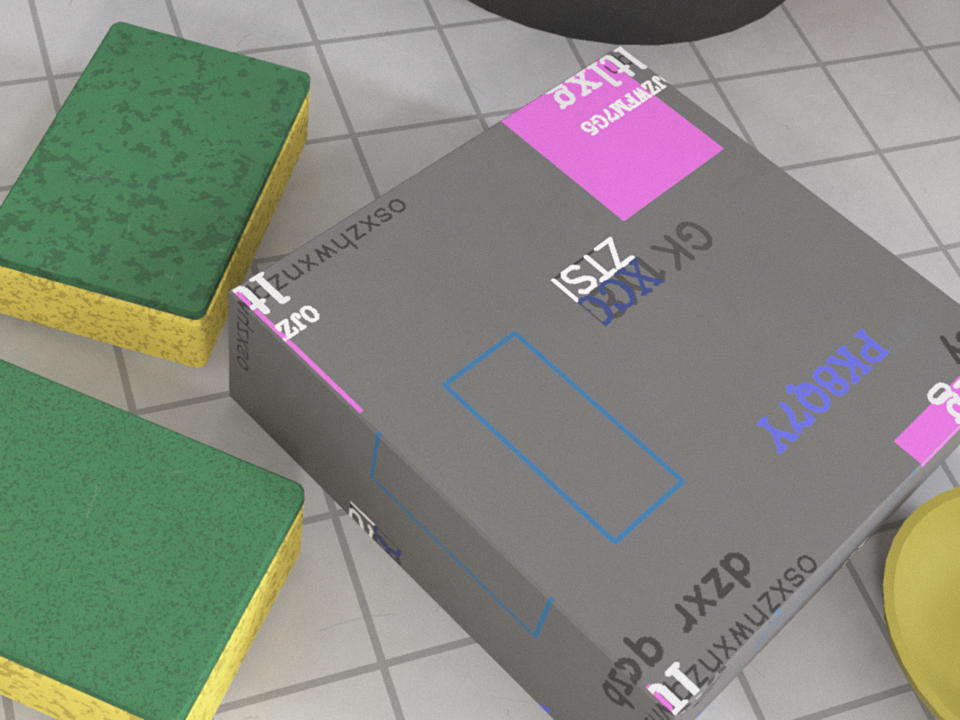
How far into the scene is the sponge at column 151, row 193, counting from the camera (centimetres)? Return JSON.

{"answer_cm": 41.4}

Give me the direct distance from the spot at column 886, row 301 to the sponge at column 151, row 193. In centimetres, please. Return JSON.

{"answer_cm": 21.9}

Quick one: depth of the spot at column 886, row 301 (centimetres)? Return JSON.

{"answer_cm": 40.2}

